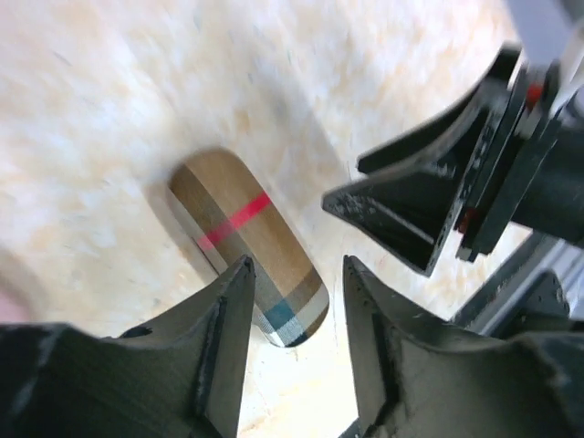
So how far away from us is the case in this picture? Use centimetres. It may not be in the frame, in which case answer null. 23 cm
